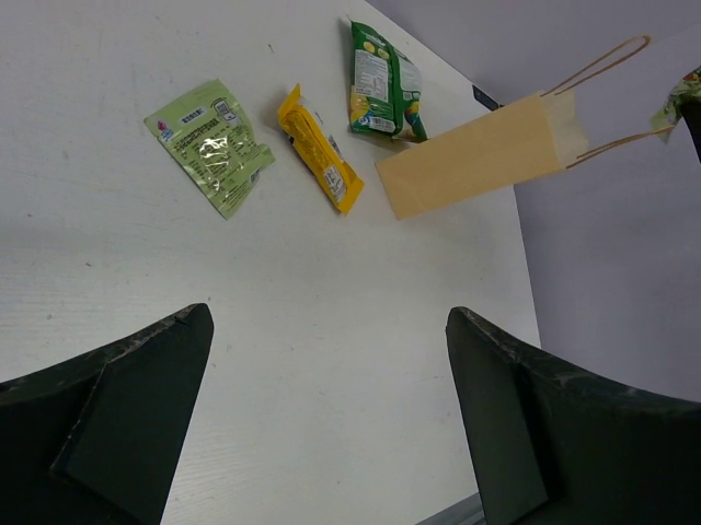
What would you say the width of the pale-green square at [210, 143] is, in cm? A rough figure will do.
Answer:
approx. 10 centimetres
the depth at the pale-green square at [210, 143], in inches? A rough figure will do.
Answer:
approx. 15 inches
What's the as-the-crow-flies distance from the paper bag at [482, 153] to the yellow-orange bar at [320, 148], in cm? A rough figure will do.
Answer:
approx. 18 centimetres
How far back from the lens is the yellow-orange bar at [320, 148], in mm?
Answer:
approx. 462 millimetres
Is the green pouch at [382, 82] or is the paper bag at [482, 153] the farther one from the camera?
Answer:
the green pouch
